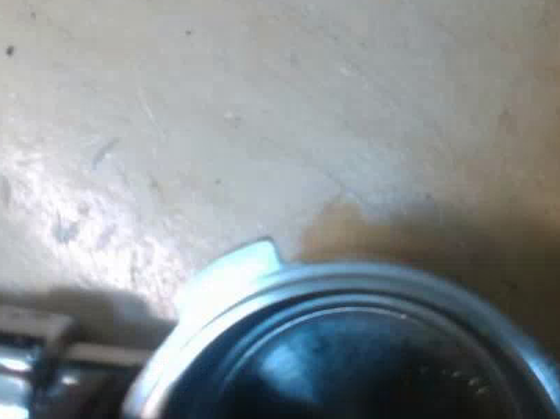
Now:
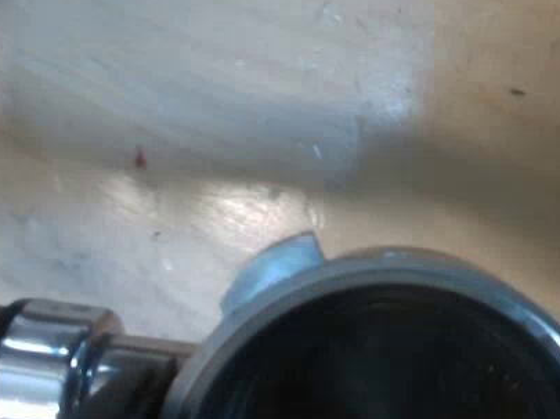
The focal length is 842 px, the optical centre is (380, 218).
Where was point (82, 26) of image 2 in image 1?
out of view
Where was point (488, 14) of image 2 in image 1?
[330, 214]
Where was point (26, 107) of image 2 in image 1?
out of view
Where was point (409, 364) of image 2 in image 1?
moved
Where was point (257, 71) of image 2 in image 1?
out of view
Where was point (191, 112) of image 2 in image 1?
out of view
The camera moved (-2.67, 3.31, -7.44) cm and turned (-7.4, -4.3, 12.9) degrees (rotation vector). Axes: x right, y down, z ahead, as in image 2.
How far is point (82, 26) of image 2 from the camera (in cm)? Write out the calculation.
Match in image 1: out of view, so can't triangulate
Depth by eye ~ 22.3 cm
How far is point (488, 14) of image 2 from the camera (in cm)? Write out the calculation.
Match in image 1: (330, 214)
Lens distortion: small
Without the rotation = (330, 214) rotated by (7.4, 4.3, -12.9) degrees = (381, 110)
Parallax in x = 381 - 488 = -107 px
Pixels from centre = 381 - 380 = 1 px
Depth = (focal length * move right - pixels from centre * move ahead) / parallax = (842 * (-2.67) - 1 * (-7.44)) / (-107) = (-2248.14 - (-7.44)) / (-107) = -2240.7 / (-107) = 20.9 cm
